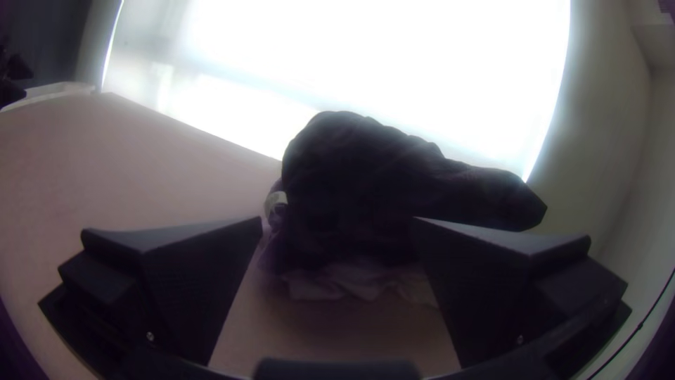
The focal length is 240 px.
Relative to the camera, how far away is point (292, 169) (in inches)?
10.55

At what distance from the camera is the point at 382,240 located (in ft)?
0.708

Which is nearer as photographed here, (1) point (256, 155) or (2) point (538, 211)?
(2) point (538, 211)

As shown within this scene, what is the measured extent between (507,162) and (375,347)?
708 mm

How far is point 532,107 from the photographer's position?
586 millimetres

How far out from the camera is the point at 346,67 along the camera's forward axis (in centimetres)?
63.9

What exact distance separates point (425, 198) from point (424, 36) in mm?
547

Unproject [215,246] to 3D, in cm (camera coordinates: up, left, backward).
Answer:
(-2.7, 3.9, -6.7)

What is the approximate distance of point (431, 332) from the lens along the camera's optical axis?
21.8cm

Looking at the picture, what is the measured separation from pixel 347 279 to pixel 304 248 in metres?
0.079

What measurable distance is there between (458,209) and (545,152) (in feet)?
2.208

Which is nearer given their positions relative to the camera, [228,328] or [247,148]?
[228,328]

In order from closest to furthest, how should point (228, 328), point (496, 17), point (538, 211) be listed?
point (228, 328) < point (538, 211) < point (496, 17)

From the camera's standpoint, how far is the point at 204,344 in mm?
53

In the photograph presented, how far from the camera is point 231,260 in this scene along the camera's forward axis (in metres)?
0.077

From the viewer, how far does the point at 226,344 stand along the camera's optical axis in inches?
5.61

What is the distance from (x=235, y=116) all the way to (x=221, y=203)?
0.446 meters

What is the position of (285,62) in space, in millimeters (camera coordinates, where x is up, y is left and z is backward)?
(288, 152, -651)

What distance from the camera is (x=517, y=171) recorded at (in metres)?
0.644

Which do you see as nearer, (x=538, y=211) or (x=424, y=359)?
(x=424, y=359)

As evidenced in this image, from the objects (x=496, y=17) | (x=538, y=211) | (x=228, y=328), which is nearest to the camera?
(x=228, y=328)

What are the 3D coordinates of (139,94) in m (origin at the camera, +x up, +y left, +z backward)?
(0.280, 0.832, -0.728)

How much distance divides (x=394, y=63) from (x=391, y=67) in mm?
15
